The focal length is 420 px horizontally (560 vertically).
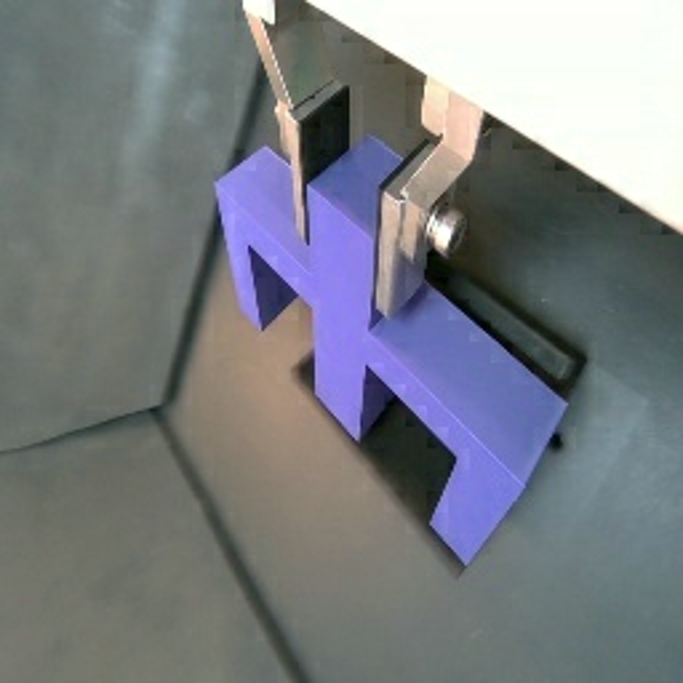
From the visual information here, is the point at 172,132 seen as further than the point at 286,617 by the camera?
Yes

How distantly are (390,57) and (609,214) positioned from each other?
0.460 ft

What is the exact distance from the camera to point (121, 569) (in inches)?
13.06

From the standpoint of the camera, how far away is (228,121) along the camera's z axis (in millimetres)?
318

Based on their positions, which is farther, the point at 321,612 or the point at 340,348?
the point at 321,612

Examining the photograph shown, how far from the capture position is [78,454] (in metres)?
0.391

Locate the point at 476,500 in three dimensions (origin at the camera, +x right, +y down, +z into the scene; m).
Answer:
(0.051, 0.043, 0.149)

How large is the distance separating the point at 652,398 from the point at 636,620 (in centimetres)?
7.0

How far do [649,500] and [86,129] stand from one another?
0.395 metres

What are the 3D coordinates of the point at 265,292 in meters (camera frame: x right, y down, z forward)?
(-0.036, -0.019, 0.219)

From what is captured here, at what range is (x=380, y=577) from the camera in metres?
0.250

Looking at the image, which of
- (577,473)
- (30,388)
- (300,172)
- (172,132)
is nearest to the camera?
(300,172)

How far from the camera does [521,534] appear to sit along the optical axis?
20.1cm

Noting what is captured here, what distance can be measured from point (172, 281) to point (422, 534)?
0.858ft

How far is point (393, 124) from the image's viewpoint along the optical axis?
0.810ft

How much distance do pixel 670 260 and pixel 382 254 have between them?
0.424ft

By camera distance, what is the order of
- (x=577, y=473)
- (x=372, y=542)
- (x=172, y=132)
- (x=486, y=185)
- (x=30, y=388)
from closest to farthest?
1. (x=577, y=473)
2. (x=486, y=185)
3. (x=372, y=542)
4. (x=172, y=132)
5. (x=30, y=388)

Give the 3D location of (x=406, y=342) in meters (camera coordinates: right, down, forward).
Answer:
(0.026, 0.001, 0.149)

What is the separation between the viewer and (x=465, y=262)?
21.9 centimetres

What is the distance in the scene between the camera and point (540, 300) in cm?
19.7

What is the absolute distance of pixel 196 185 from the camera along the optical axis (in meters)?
0.330

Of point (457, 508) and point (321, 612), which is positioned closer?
point (457, 508)

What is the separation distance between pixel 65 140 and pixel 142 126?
2.49 inches
